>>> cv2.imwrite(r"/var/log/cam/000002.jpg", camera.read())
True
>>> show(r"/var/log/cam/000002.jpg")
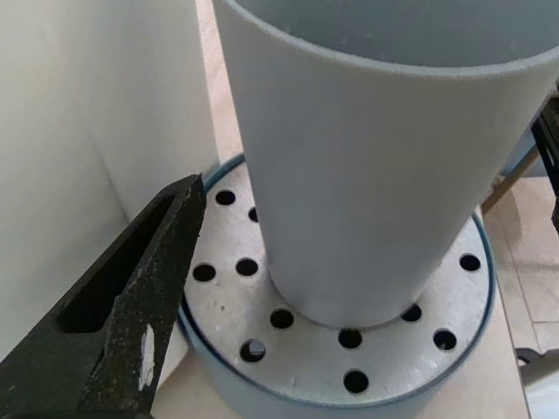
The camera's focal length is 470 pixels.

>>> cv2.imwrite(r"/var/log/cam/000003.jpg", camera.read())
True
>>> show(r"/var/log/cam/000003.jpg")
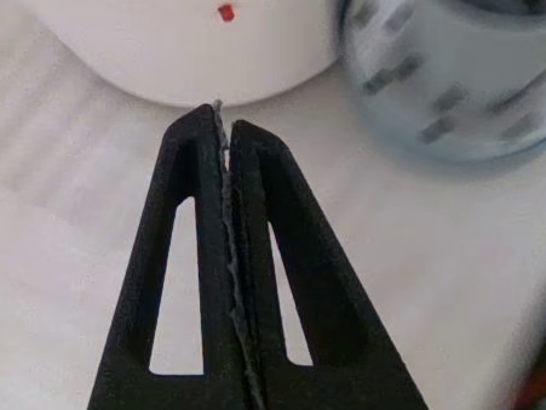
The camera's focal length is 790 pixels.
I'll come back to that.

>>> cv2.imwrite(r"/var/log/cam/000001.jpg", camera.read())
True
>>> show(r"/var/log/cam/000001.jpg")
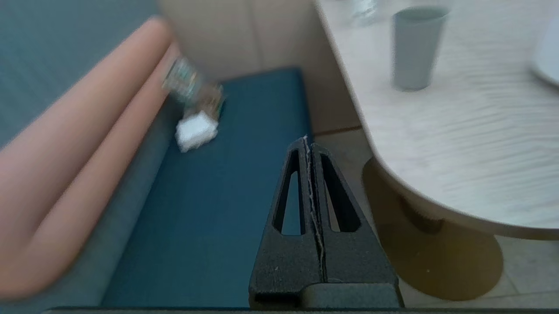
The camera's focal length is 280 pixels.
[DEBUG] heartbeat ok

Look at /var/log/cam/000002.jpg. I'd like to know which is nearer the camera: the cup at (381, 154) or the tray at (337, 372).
cup

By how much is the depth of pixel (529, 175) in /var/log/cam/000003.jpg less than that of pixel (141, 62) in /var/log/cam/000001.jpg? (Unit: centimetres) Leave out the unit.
45

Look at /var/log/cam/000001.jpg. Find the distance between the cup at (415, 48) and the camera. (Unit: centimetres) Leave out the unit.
43

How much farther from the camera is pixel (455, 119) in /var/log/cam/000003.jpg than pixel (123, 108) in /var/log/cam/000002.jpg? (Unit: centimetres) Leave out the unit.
26

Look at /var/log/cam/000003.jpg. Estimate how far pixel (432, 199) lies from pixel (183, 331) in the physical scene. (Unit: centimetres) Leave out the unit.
14

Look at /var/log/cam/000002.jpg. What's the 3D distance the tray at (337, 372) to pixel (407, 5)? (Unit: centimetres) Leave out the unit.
11

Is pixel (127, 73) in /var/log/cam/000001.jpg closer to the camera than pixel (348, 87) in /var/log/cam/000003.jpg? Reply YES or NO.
NO

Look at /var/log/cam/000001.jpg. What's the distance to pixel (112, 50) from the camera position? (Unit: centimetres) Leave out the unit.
83

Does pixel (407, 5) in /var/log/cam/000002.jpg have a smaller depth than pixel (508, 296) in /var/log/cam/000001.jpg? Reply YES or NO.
YES

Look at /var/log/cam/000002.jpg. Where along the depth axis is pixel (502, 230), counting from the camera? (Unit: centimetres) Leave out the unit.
122

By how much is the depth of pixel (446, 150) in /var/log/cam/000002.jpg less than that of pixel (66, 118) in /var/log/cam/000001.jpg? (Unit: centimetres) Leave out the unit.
49

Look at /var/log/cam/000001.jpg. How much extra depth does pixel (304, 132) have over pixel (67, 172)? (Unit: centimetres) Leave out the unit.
41

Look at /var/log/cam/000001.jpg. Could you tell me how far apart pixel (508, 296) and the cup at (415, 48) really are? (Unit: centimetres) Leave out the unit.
92

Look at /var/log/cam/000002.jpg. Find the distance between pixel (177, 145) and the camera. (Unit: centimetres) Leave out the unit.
16

